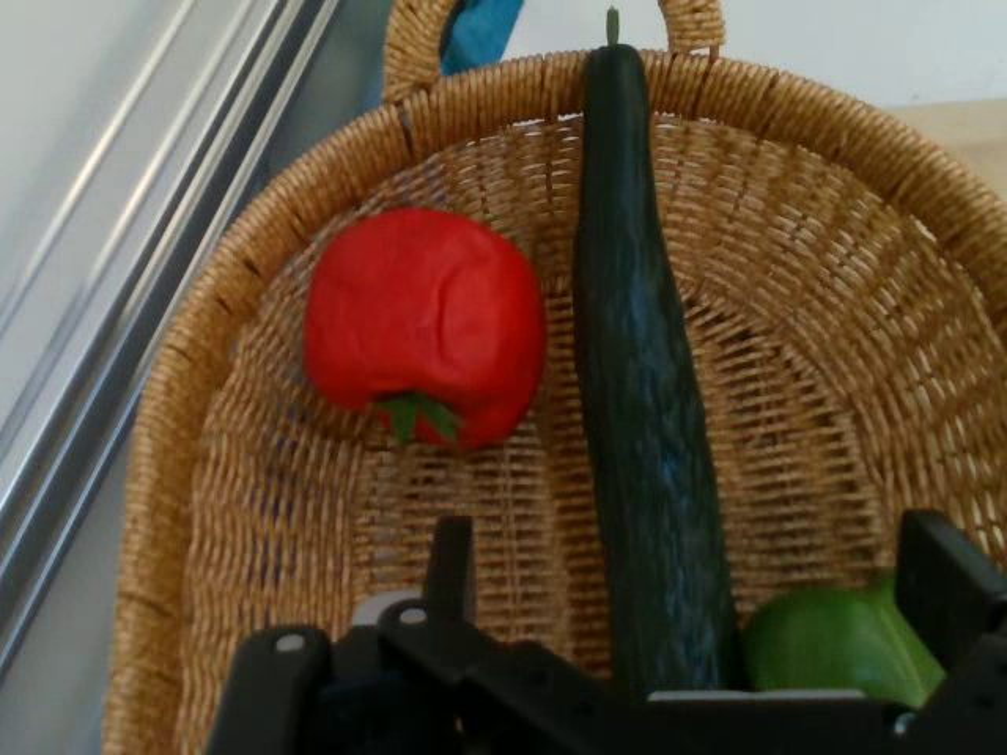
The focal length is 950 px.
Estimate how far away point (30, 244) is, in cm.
43.4
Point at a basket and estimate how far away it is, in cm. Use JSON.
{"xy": [837, 247], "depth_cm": 32.0}
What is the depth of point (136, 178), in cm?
44.3
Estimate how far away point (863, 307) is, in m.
0.32
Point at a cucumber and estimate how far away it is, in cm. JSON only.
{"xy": [677, 640], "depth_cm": 25.1}
